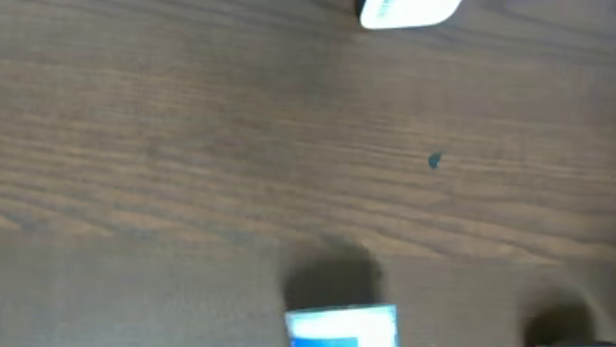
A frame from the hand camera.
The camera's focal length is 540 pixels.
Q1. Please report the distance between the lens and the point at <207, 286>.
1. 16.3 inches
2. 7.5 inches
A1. 1

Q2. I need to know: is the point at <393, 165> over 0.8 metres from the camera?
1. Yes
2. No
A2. 2

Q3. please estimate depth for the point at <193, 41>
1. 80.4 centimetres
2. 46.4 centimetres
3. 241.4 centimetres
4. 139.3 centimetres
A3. 2

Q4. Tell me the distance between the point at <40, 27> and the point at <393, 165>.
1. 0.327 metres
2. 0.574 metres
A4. 1

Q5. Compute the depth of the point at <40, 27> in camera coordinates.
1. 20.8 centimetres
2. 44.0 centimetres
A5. 2

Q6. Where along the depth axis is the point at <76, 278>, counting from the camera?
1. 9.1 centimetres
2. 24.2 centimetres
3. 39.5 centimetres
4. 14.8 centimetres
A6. 3

